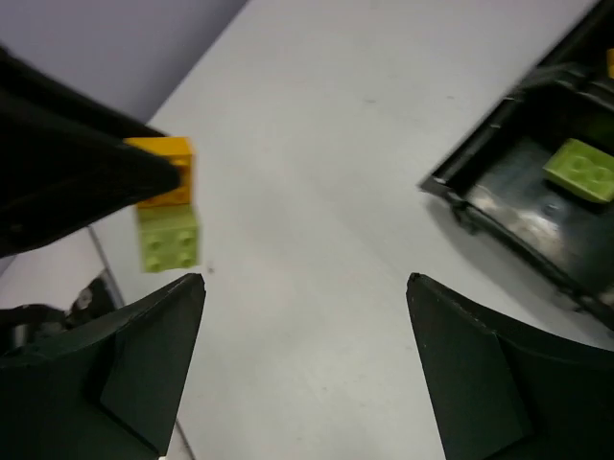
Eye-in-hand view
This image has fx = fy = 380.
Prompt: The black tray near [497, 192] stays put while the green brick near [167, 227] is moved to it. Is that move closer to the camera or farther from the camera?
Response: farther

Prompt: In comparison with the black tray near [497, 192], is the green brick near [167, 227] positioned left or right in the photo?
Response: left

